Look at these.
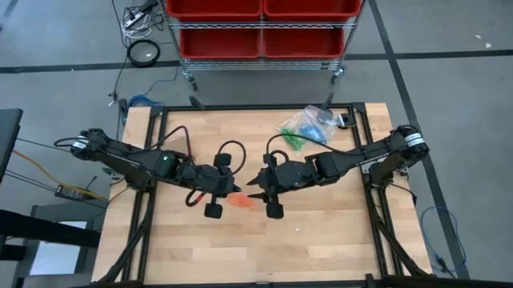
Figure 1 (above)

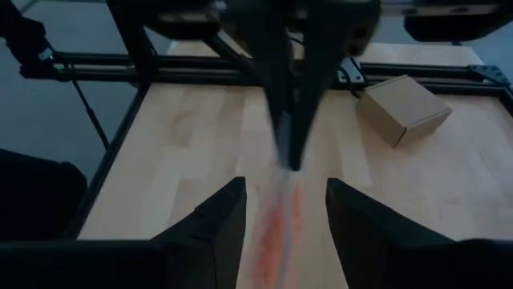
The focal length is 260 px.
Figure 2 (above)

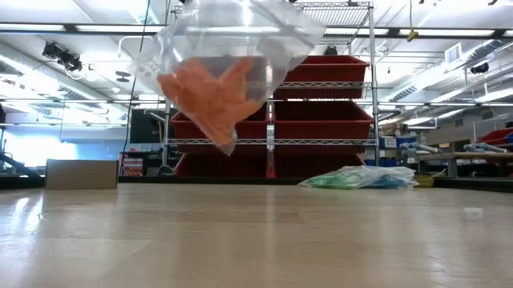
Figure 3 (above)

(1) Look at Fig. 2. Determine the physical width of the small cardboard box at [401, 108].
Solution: Probably around 12.1 cm.
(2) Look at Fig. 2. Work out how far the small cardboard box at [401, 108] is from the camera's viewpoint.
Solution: Roughly 43.4 cm from the viewpoint.
